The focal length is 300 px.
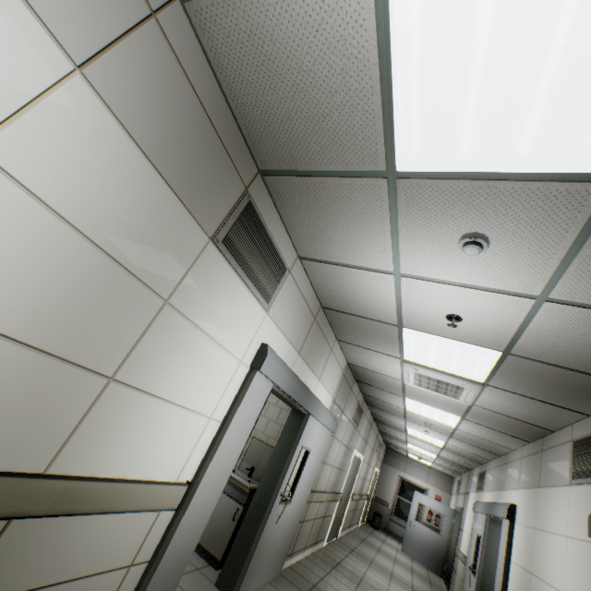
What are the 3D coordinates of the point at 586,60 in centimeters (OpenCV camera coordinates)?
(104, -84, 105)

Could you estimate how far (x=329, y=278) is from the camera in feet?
10.2

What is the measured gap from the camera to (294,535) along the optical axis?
4.58m

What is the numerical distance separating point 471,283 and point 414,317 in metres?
0.85

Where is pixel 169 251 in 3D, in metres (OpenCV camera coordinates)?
(-0.74, -0.26, 1.72)

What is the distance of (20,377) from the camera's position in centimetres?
124

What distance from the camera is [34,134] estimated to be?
1.12 m

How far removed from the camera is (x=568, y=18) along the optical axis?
3.25ft

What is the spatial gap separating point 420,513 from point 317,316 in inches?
564

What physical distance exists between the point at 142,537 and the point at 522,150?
3189 mm

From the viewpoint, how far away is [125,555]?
6.27 feet

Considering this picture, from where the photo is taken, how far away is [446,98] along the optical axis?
4.35ft

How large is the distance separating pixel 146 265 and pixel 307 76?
130cm

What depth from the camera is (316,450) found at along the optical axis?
183 inches

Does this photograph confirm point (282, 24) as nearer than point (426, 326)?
Yes

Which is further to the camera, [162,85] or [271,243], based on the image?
[271,243]

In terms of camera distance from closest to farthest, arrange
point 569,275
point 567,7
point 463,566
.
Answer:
point 567,7 → point 569,275 → point 463,566

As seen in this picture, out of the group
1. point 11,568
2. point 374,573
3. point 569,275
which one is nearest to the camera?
point 11,568

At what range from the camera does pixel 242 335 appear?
2504 millimetres

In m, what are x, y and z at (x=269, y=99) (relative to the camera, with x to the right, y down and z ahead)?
(-0.15, -1.13, 1.70)

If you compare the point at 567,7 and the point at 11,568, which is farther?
the point at 11,568

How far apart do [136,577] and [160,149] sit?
2.78 m

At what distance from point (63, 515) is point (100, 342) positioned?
867 millimetres
